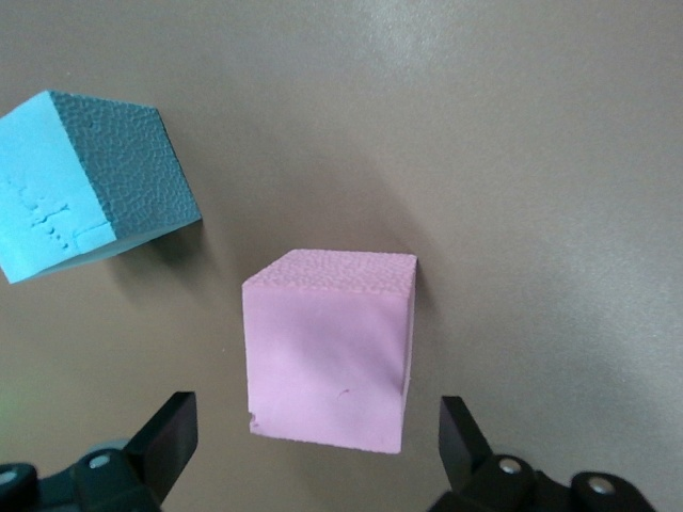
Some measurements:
[INFO] farther object (the spot at (64, 264) | the spot at (543, 461)): spot at (543, 461)
[INFO] range to the spot at (656, 149) (inches): 6
[INFO] the spot at (656, 149) / the spot at (149, 393) distance (inches): 11
